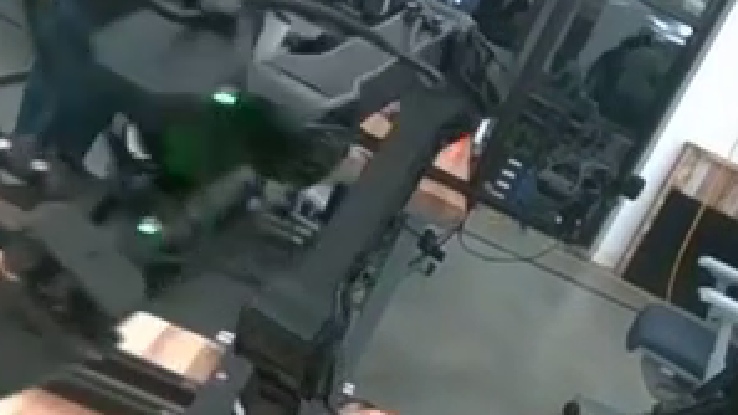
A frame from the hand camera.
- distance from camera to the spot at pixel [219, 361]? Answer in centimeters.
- 78.2 centimeters
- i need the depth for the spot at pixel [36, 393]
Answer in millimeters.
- 689 millimeters
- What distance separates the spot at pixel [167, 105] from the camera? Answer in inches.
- 15.1 inches
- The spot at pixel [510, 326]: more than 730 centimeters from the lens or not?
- no
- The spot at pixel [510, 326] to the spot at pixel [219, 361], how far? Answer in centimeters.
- 305.6 centimeters
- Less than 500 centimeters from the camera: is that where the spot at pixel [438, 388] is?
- yes
